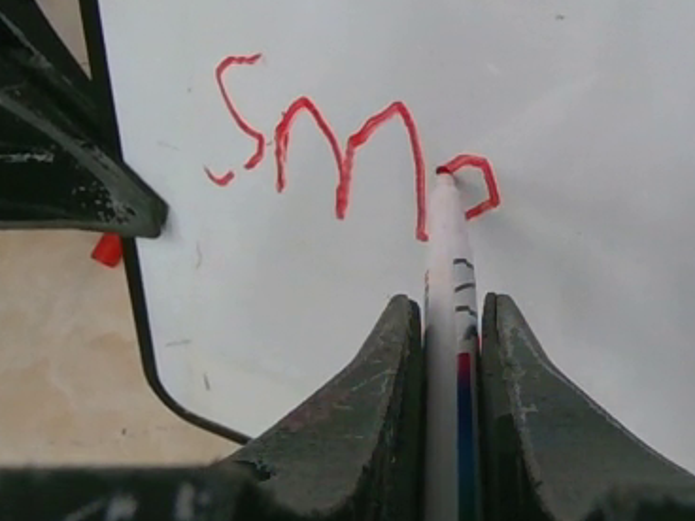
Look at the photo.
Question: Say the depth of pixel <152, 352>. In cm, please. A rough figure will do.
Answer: Approx. 31 cm

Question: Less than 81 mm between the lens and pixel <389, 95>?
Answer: Nope

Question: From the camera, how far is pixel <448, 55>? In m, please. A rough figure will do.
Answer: Approx. 0.18 m

